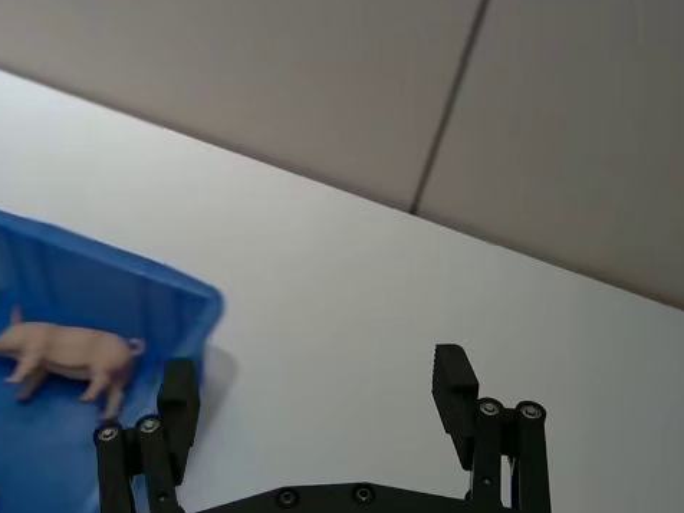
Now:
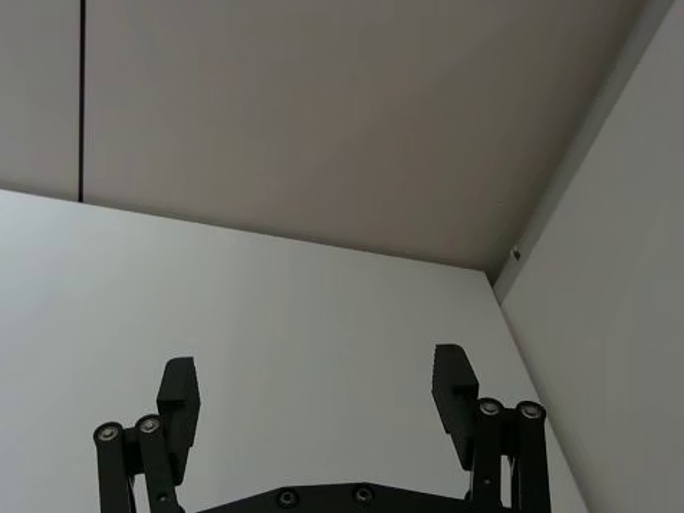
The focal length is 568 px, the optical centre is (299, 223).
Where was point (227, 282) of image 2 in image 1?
[571, 337]
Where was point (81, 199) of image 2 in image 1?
[413, 211]
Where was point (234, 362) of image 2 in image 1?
[585, 441]
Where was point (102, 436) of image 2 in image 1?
on the gripper
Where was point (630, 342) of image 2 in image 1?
out of view
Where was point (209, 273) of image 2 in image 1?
[550, 322]
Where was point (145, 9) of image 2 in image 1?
[550, 28]
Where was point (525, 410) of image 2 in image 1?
on the gripper
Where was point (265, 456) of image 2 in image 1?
out of view
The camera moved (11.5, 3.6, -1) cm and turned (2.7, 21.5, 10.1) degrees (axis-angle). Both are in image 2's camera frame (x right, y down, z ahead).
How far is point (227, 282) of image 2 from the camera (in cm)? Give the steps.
In image 1: (571, 337)
Lens distortion: small
Without the rotation = (571, 337) rotated by (-2.7, -21.5, -10.1) degrees = (358, 325)
Parallax in x = 358 - 227 = 131 px
Pixels from centre = 358 - 299 = 59 px
Depth = (focal length * move right - pixels from centre * move ahead) / parallax = (568 * 11.5 - 59 * (-1)) / 131 = (6532 - (-59)) / 131 = 6591 / 131 = 50.3 cm
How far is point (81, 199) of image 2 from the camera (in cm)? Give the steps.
In image 1: (413, 211)
Lens distortion: small
Without the rotation = (413, 211) rotated by (-2.7, -21.5, -10.1) degrees = (197, 237)
Parallax in x = 197 - 81 = 116 px
Pixels from centre = 197 - 299 = -102 px
Depth = (focal length * move right - pixels from centre * move ahead) / parallax = (568 * 11.5 - (-102) * (-1)) / 116 = (6532 - 102) / 116 = 6430 / 116 = 55.4 cm
